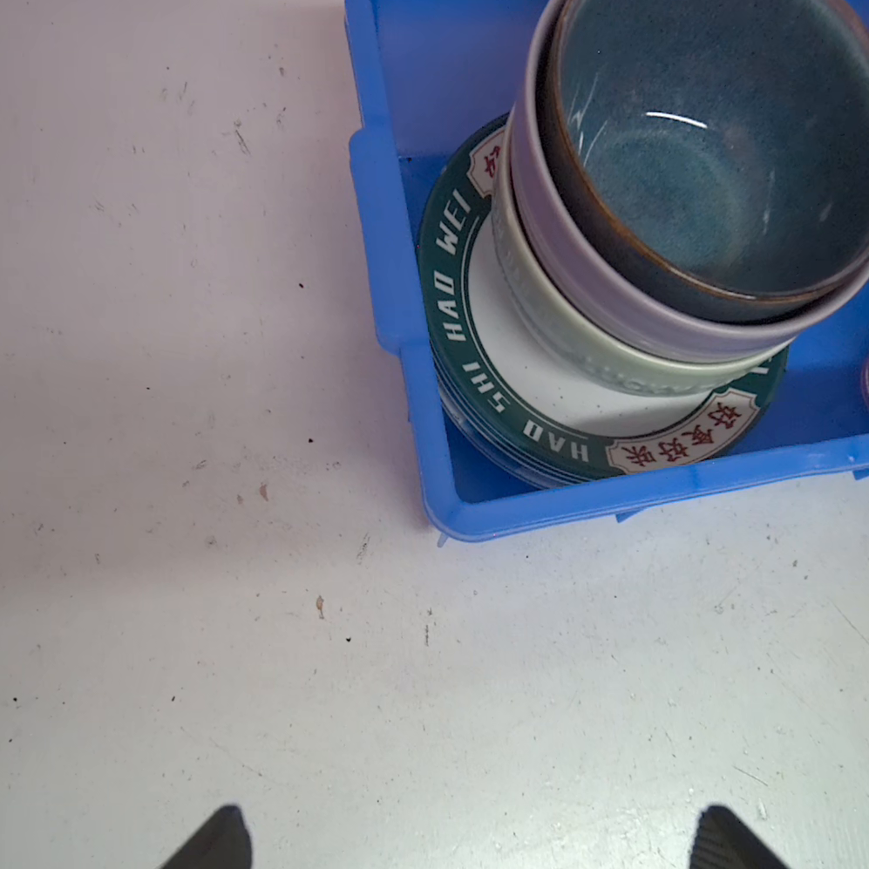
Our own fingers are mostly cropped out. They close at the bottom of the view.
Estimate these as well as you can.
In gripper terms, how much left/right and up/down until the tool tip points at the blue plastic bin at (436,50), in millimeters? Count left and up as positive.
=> 14, 148
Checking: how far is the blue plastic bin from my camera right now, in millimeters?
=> 289
